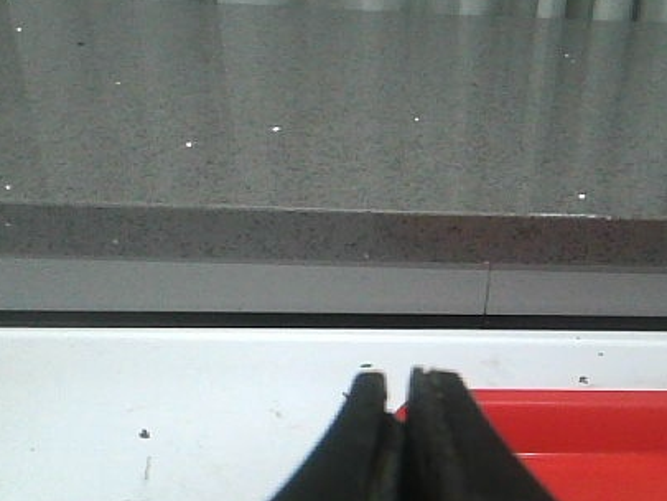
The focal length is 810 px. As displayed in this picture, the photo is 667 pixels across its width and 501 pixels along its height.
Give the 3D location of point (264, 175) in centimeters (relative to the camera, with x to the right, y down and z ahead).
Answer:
(-5.0, -5.5, 59.6)

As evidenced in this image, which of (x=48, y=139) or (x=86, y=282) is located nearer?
(x=86, y=282)

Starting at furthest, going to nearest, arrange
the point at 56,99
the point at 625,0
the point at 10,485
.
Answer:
the point at 625,0, the point at 56,99, the point at 10,485

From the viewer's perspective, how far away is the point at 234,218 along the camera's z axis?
0.55 meters

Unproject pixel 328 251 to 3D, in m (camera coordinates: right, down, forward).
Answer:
(-0.003, 0.001, 0.559)

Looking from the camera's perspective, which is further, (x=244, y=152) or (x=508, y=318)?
(x=244, y=152)

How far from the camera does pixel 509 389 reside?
1.554 feet

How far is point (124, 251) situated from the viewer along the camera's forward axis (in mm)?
566

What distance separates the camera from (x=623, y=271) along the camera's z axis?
0.56 meters

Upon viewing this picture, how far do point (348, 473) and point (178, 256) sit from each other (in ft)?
1.61

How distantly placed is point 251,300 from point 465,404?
19.16 inches

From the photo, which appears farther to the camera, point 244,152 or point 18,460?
point 244,152

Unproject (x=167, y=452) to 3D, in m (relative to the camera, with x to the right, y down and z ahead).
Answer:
(-0.095, 0.116, 0.478)

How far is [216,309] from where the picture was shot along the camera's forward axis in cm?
59.3

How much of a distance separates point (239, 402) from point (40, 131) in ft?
0.98

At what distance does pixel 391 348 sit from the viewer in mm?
567

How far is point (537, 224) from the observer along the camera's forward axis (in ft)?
1.78

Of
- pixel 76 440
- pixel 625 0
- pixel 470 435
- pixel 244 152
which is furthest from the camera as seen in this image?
pixel 625 0

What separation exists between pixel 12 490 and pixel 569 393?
313mm

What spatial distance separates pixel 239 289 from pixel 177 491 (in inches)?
6.65

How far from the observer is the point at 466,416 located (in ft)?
0.34

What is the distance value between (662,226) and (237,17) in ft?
2.25

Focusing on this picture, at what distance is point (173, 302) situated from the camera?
59.0 cm
